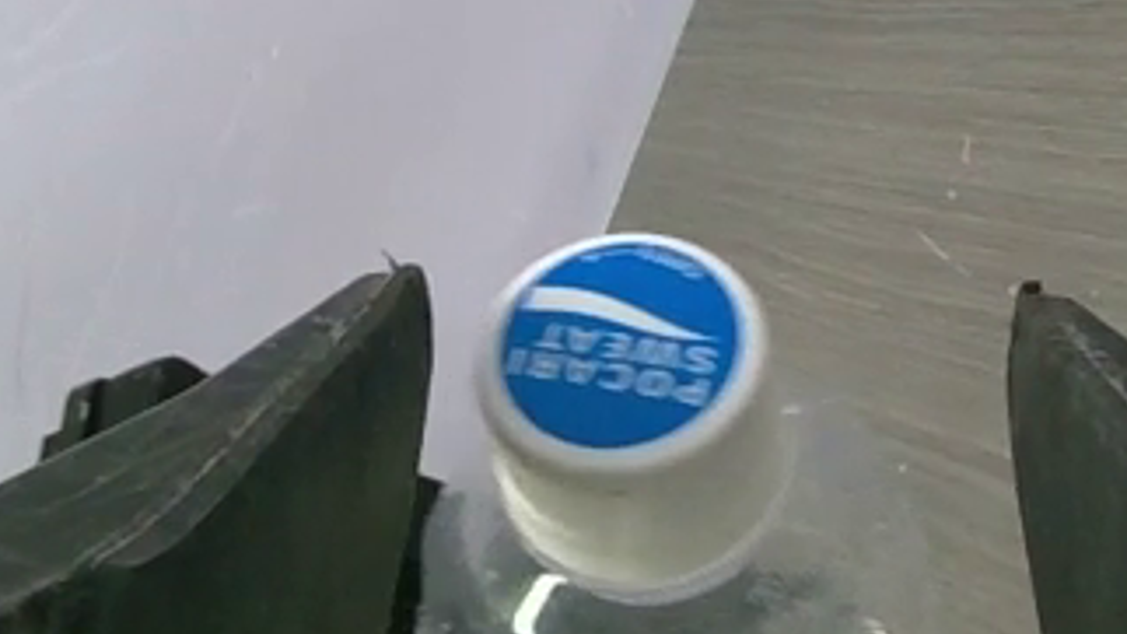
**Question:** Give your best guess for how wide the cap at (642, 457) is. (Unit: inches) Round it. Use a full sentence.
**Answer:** The physical width of the cap at (642, 457) comes out to 1 inch.

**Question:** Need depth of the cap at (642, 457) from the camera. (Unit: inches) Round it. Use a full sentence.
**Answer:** From the viewpoint of this photo, the cap at (642, 457) is 6 inches away.

